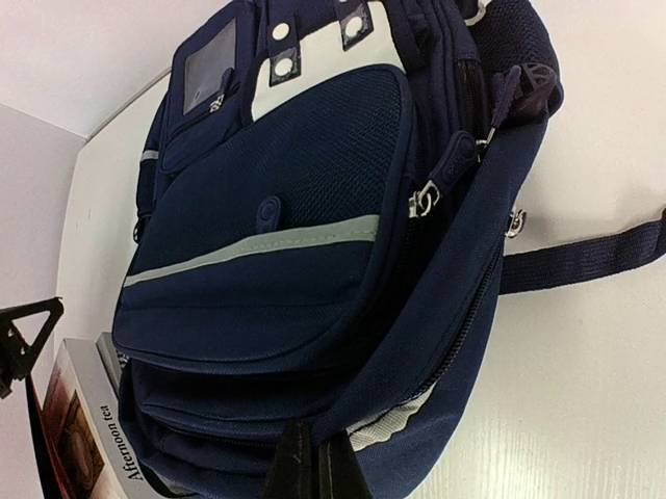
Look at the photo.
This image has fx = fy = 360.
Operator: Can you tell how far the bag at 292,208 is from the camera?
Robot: 18 cm from the camera.
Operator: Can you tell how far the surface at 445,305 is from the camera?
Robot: 11 cm from the camera.
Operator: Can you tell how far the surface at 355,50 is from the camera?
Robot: 19 cm from the camera.
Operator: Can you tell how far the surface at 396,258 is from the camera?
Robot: 14 cm from the camera.
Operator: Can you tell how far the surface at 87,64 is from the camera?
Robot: 49 cm from the camera.
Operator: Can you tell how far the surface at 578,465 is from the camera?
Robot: 15 cm from the camera.
